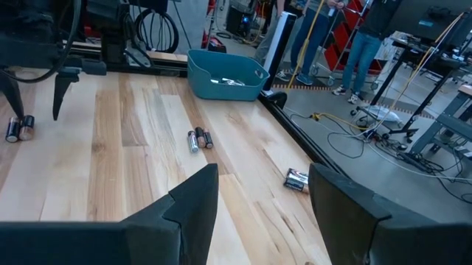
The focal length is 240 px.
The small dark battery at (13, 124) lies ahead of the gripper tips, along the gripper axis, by 23.0 centimetres.
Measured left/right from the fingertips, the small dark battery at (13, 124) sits 34.2 centimetres to the left.
